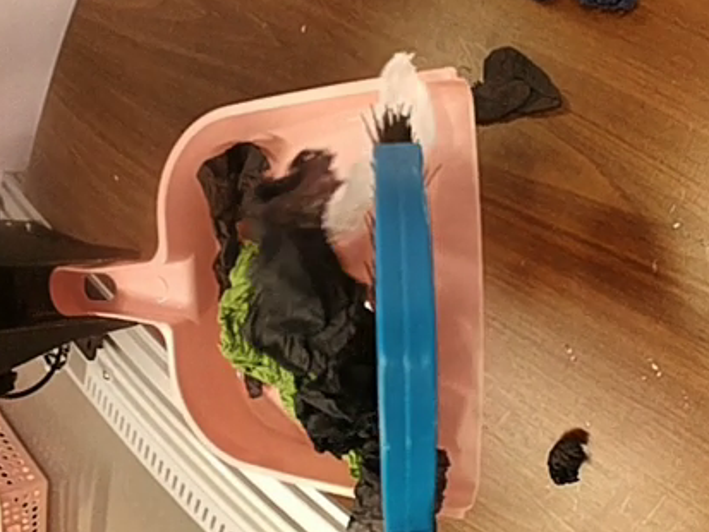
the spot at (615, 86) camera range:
28 cm
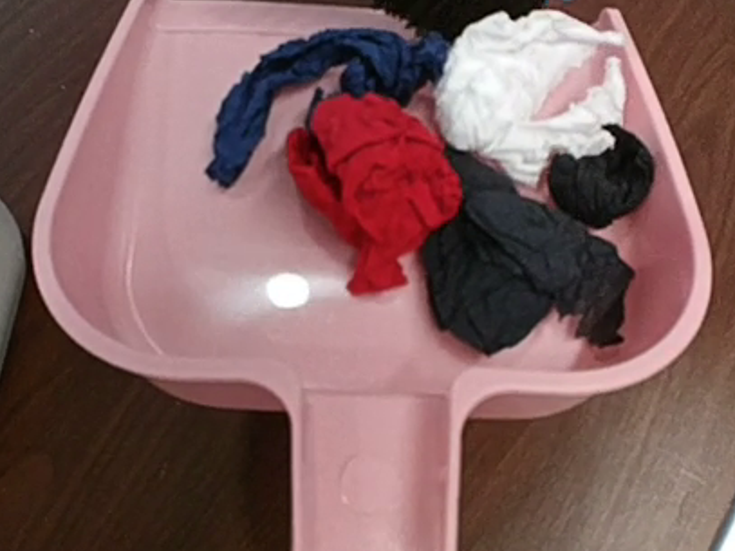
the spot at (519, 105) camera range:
14 cm
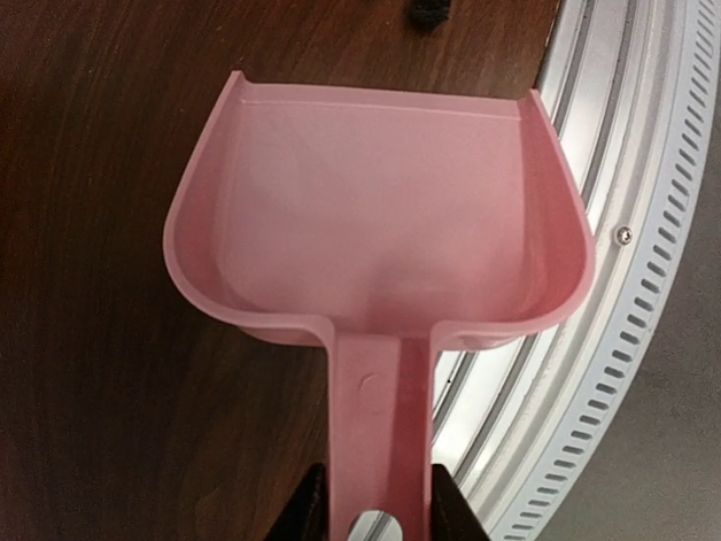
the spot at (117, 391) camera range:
20 cm
